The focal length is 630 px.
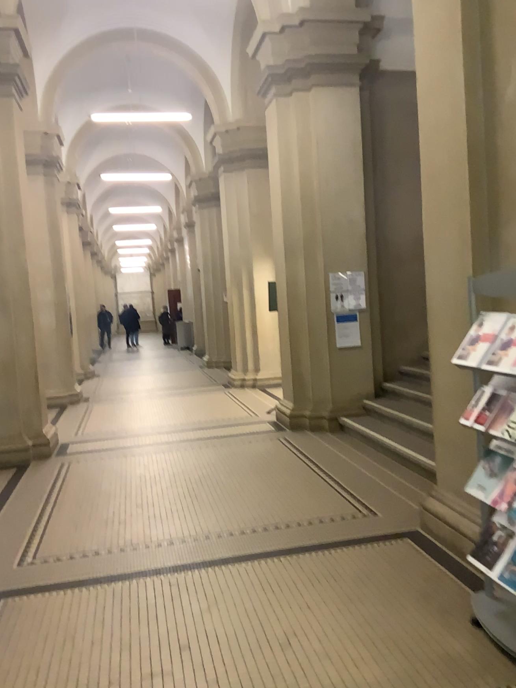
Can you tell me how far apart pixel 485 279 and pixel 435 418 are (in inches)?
53.7

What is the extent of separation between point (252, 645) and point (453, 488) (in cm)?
165

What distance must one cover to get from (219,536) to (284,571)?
2.33 feet

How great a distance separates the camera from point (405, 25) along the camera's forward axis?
387cm

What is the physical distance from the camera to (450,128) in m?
3.49

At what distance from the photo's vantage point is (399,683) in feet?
8.17

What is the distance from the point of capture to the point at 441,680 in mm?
2493

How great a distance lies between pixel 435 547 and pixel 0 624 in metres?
2.42

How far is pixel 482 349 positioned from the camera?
2648 mm

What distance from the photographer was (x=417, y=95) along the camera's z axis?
356cm

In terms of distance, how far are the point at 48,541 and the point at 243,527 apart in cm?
130

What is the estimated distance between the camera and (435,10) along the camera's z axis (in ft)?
11.1

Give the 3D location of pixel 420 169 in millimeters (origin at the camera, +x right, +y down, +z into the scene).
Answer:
(968, -1037, 3725)

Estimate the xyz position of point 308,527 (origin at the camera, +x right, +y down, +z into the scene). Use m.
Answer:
(0.34, 1.22, 4.19)

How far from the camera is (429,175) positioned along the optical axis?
365 centimetres

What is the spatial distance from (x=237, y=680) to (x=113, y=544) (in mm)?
1721

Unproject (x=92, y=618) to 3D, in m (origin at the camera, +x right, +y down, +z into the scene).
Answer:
(-0.82, 1.37, 3.12)

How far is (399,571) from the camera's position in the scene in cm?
347
